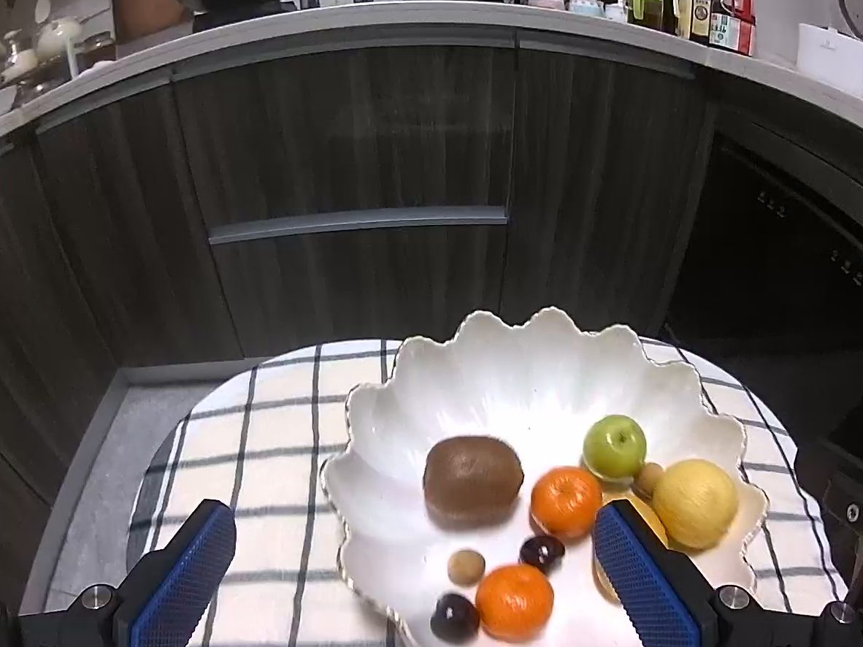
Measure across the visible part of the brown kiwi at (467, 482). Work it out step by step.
Physical size ≈ 6.2 cm
Edge pixels: (423, 484), (523, 480)
Apparent size = √((523 − 423)² + (484 − 480)²) = 100 px
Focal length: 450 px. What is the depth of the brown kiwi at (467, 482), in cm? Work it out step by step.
Distance from the camera = focal length × physical size / apparent size = 450 × 6.2 / 100 = 27.9 cm
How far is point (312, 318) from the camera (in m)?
0.950
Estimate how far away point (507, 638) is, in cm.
21.5
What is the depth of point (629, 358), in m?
0.331
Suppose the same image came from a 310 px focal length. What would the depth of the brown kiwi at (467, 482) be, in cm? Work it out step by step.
Distance from the camera = focal length × physical size / apparent size = 310 × 6.2 / 100 = 19.2 cm
